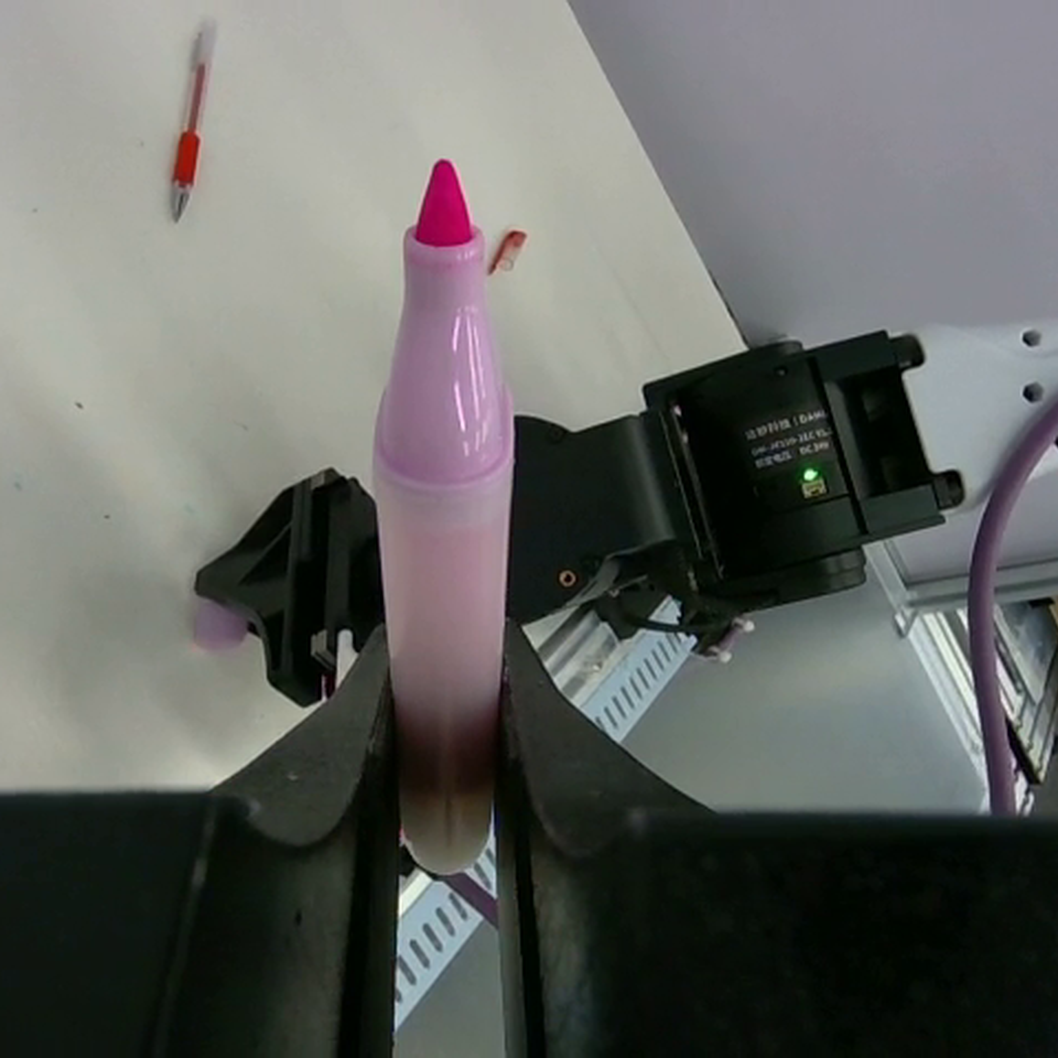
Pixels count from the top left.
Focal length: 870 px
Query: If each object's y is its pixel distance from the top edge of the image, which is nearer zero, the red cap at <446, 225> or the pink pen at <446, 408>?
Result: the red cap
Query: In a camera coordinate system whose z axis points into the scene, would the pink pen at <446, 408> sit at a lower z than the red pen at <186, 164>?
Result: yes
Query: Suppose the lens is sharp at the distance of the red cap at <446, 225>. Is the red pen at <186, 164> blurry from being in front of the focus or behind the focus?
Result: behind the focus
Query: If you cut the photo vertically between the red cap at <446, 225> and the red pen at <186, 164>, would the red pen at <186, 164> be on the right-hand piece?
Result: no
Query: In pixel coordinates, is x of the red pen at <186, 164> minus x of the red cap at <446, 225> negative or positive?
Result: negative
